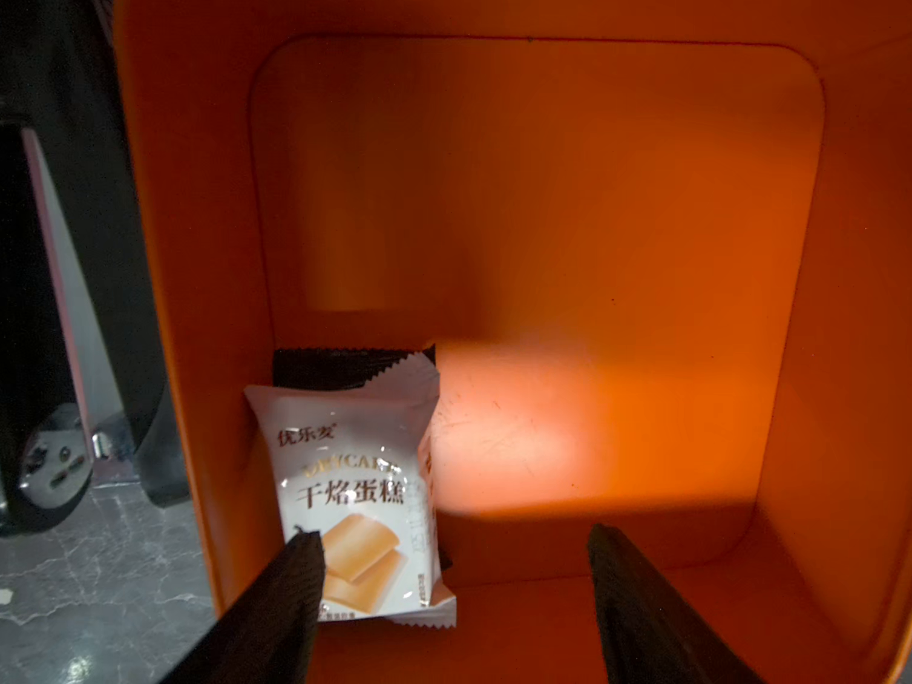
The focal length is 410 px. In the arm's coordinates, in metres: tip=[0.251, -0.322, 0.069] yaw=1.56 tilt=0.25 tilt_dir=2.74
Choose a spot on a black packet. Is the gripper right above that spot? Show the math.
Black packet: pixel (334, 367)
Spot straight below the gripper: (442, 429)
Error right in the image: about -0.035 m
Error up in the image: about 0.026 m
Image right, in the arm's axes = (cos(yaw), sin(yaw)) = (cos(1.56), sin(1.56)) = (0.011, 1.000)
Image up, in the arm's axes = (-sin(yaw), cos(yaw)) = (-1.000, 0.011)
Move = error right * image right + error up * image up = -0.035 * (0.011, 1.000) + 0.026 * (-1.000, 0.011) = (-0.026, -0.035) m
Goal = tip + move = (0.251, -0.322) + (-0.026, -0.035) = (0.225, -0.357) m
Distance to move = sqrt((-0.026)^2 + (-0.035)^2) = 0.044 m
Lined up (within 0.02 m)? 0.044 >= 0.02, so no
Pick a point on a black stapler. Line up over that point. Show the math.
Black stapler: pixel (8, 272)
Spot straight below the gripper: (442, 429)
Error right in the image: about -0.111 m
Error up in the image: about 0.059 m
Image right, in the arm's axes = (cos(yaw), sin(yaw)) = (cos(1.56), sin(1.56)) = (0.011, 1.000)
Image up, in the arm's axes = (-sin(yaw), cos(yaw)) = (-1.000, 0.011)
Move = error right * image right + error up * image up = -0.111 * (0.011, 1.000) + 0.059 * (-1.000, 0.011) = (-0.060, -0.110) m
Goal = tip + move = (0.251, -0.322) + (-0.060, -0.110) = (0.191, -0.432) m
Distance to move = sqrt((-0.060)^2 + (-0.110)^2) = 0.125 m
Lined up to begin with (within 0.02 m)? 0.125 >= 0.02, so no
